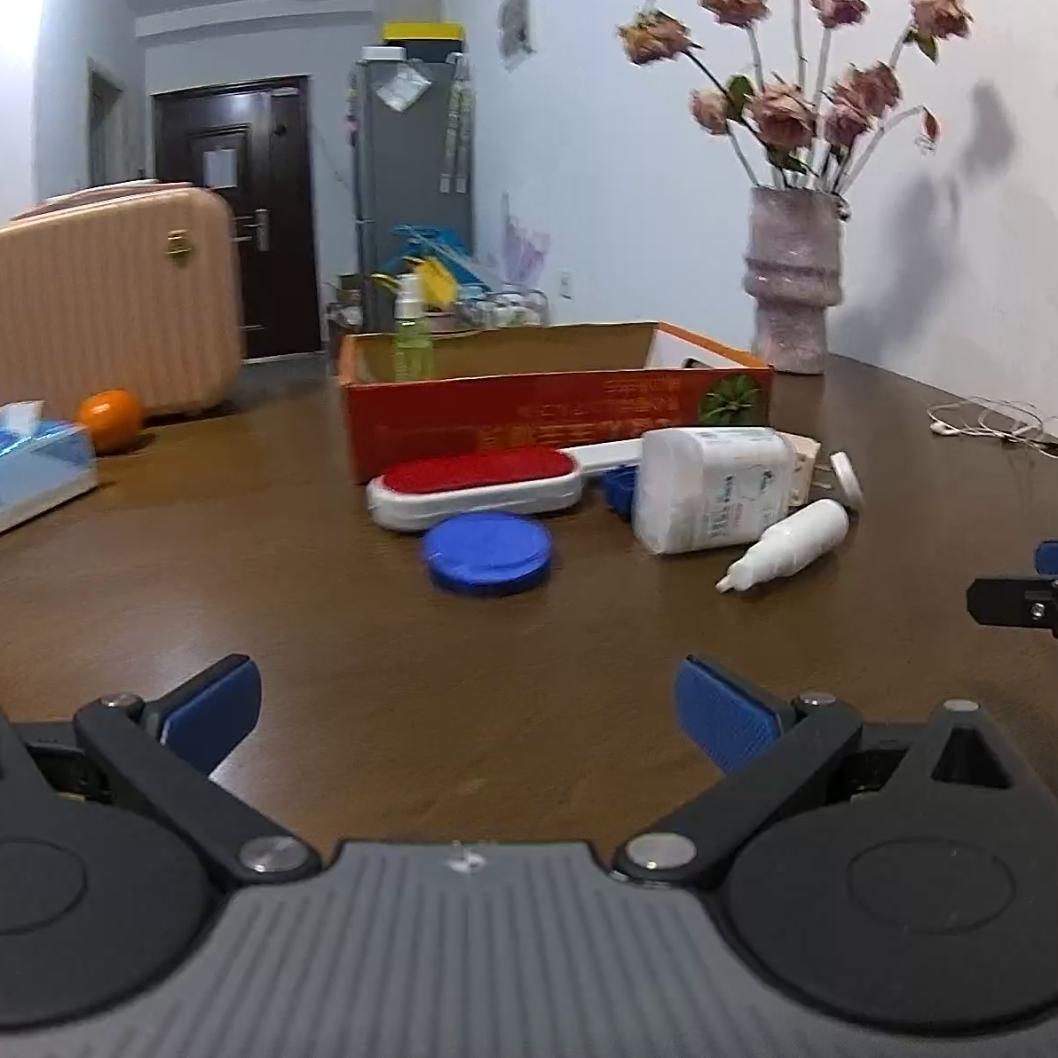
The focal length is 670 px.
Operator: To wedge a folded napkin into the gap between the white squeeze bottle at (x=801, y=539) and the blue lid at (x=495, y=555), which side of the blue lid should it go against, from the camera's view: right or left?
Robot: right
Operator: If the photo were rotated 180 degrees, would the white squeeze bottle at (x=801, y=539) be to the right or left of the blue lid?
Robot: left
